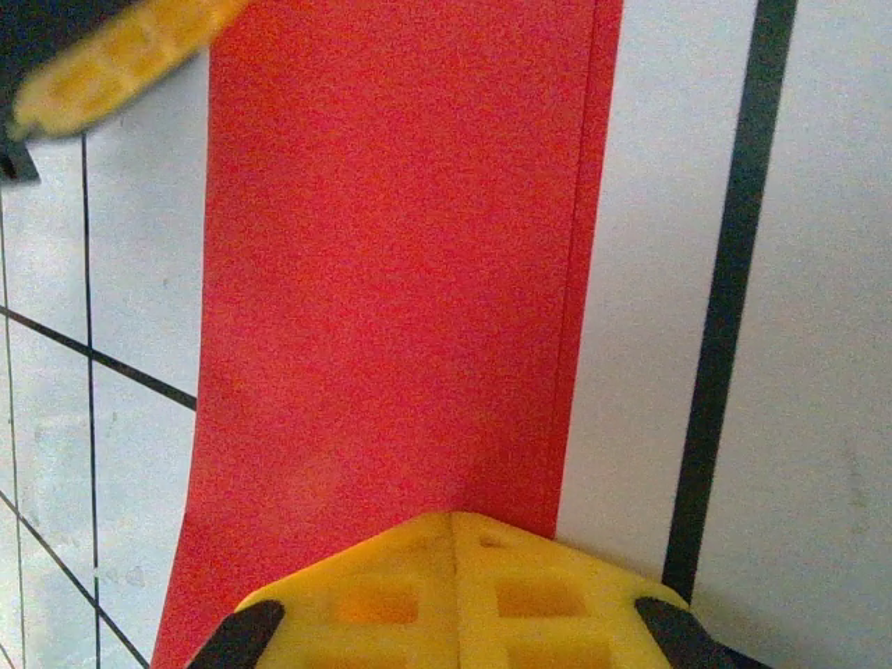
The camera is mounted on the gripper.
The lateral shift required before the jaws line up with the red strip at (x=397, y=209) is 0.01 metres to the left.
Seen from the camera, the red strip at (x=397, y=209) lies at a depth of 0.08 metres.
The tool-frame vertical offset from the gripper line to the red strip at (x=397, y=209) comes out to 0.05 metres up.
